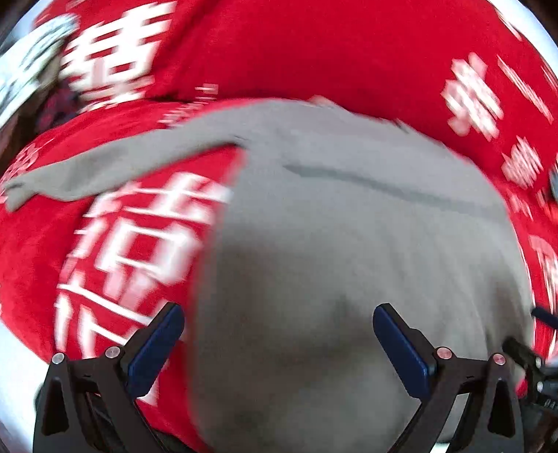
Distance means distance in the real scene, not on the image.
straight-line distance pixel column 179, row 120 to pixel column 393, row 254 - 356 mm.
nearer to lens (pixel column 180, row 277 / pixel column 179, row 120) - Pixel column 180, row 277.
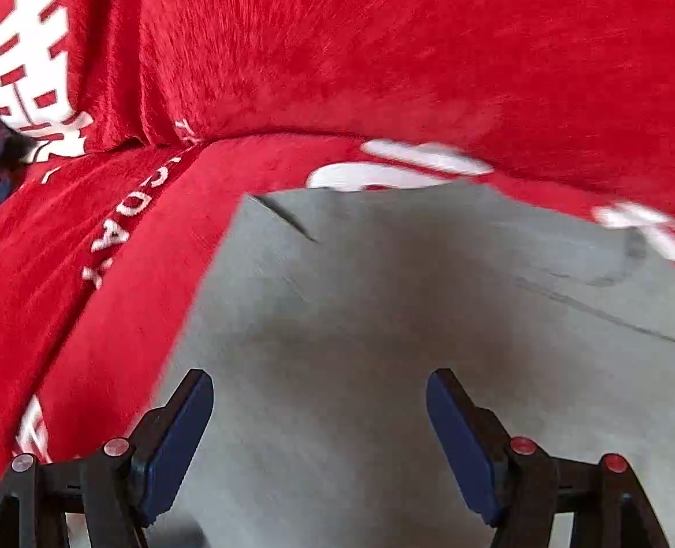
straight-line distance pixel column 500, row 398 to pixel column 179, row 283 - 214 mm.
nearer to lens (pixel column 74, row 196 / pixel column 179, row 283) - Pixel column 179, row 283.
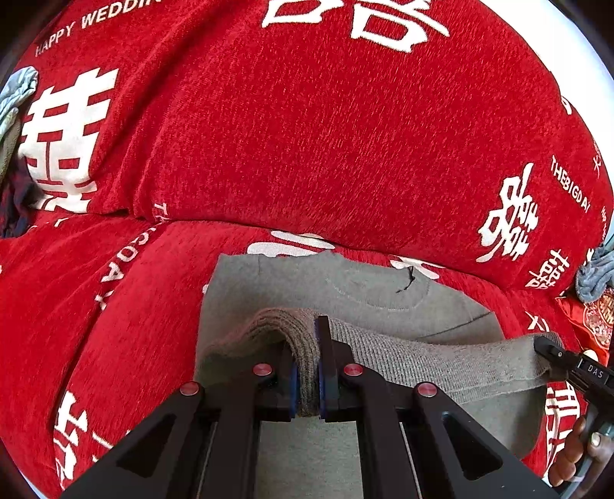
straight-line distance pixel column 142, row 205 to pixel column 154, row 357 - 252 mm.
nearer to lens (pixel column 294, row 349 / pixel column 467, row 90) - Pixel column 294, row 349.
